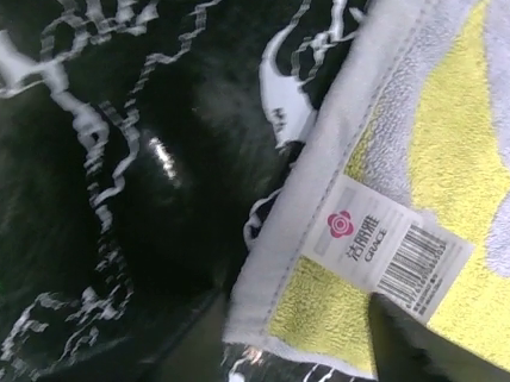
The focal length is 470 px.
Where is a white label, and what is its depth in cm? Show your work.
Location: (393, 252)
Opposite edges: (364, 289), (408, 209)
Apparent size = √((408 − 364)² + (289 − 209)²) = 91 px
Actual size ≈ 2.9 cm
Distance = focal length × actual size / apparent size = 470 × 2.9 / 91 = 15.0 cm
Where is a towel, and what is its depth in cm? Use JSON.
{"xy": [502, 99], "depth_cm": 16.9}
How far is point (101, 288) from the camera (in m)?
0.135
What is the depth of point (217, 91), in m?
0.128
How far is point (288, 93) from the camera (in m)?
0.138
